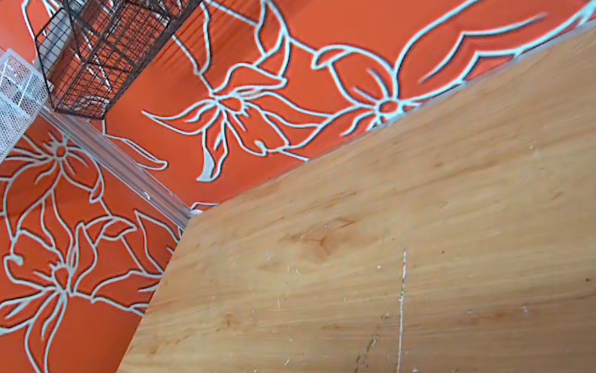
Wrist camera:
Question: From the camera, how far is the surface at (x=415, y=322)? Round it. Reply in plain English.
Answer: 15 inches from the camera.

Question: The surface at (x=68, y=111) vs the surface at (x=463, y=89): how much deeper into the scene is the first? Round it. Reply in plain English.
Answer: That's about 10 inches.

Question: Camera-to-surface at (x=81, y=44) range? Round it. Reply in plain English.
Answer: About 25 inches from the camera.

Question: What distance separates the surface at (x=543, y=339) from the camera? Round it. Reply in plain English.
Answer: Roughly 13 inches.

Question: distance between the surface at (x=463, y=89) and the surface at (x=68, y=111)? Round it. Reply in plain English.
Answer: approx 25 inches

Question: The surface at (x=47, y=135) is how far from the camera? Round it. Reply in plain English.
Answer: The surface at (x=47, y=135) sits about 32 inches away.

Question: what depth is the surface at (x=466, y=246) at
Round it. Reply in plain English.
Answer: The camera is 16 inches from the surface at (x=466, y=246).

